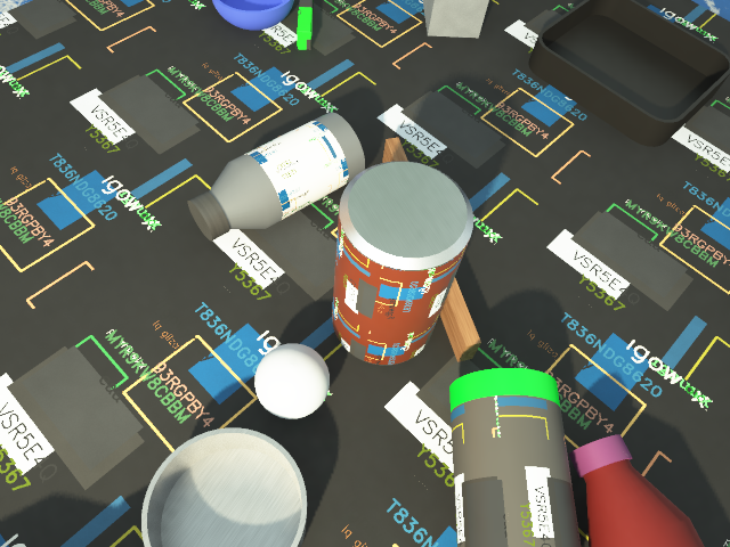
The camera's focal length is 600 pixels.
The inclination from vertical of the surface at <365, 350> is 0°.
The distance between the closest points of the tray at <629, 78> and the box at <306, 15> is 0.193m.
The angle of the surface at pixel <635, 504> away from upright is 64°.
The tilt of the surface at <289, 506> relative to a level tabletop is 0°.
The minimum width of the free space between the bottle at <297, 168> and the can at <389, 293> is 0.060m.
